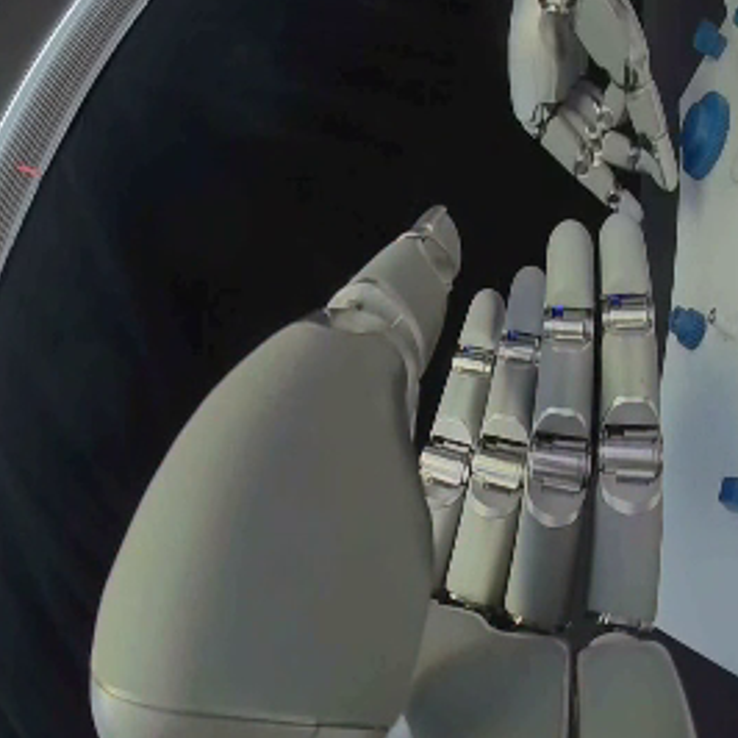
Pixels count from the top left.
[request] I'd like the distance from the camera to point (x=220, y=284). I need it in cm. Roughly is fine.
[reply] Maybe 68 centimeters.
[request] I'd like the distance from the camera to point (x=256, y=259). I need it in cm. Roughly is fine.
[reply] Maybe 68 centimeters.
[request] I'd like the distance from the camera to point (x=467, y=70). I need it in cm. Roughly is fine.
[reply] Maybe 68 centimeters.
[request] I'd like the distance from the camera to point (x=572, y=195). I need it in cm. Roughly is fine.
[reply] Maybe 58 centimeters.
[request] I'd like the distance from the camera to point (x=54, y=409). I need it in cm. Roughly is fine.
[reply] Maybe 71 centimeters.
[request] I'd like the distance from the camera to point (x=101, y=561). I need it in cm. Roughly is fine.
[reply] Maybe 62 centimeters.
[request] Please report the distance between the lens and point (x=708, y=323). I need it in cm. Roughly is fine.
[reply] Depth: 19 centimeters.
